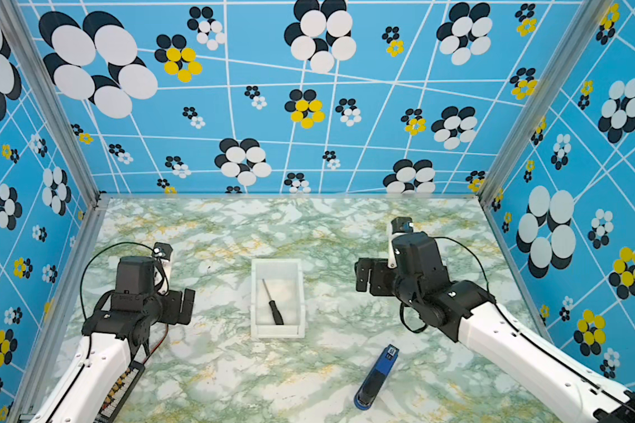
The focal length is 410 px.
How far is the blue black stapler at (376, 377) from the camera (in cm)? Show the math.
Actual size ≈ 15.4 cm
Edges: (357, 409), (394, 345)
Size in pixels = √((394 - 357)² + (409 - 345)²) = 74 px
Distance = focal length × actual size / size in pixels = 410 × 15.4 / 74 = 85.3 cm
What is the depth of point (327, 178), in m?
1.222
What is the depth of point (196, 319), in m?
0.974
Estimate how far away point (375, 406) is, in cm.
84.9
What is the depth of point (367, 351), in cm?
92.4
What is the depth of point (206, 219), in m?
1.172
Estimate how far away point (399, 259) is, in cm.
65.3
